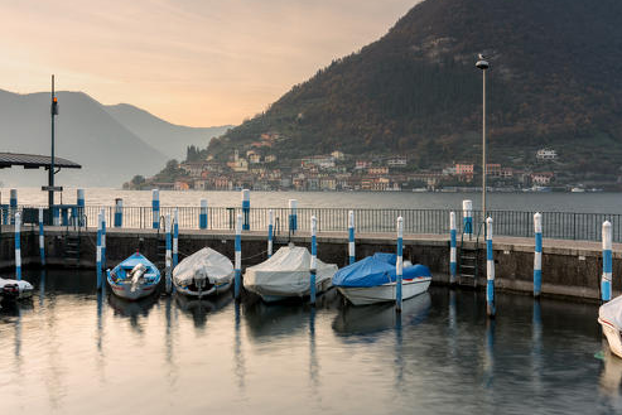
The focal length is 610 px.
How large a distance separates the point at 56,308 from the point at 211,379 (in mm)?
12422

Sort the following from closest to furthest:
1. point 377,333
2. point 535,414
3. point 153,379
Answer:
point 535,414
point 153,379
point 377,333

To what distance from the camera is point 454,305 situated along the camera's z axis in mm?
26847

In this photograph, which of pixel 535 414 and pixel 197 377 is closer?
pixel 535 414

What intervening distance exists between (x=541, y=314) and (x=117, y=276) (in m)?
19.1

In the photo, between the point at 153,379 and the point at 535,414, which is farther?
the point at 153,379

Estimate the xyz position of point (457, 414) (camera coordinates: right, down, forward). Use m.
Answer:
(3.42, 4.85, 14.47)

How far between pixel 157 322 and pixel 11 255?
50.7 feet

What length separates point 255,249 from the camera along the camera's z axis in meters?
32.9

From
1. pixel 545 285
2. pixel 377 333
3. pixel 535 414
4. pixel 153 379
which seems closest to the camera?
pixel 535 414

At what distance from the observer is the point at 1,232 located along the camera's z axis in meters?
34.3

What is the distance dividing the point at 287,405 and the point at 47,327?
12.3m

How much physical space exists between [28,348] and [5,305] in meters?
8.02

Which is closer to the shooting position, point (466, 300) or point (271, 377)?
point (271, 377)

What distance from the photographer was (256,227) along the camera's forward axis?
262ft

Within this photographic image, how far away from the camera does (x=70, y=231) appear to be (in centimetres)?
3629

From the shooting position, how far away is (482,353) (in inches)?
774

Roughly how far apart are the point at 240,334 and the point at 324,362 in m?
4.64

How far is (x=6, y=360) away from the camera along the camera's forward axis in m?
18.4

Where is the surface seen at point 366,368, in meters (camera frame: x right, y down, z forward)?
(1.64, 4.78, 18.16)

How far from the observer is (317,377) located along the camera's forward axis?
17318 millimetres

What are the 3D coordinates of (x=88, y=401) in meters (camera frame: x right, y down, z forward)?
(-5.56, 4.87, 15.07)

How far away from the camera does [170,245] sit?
31.5 m
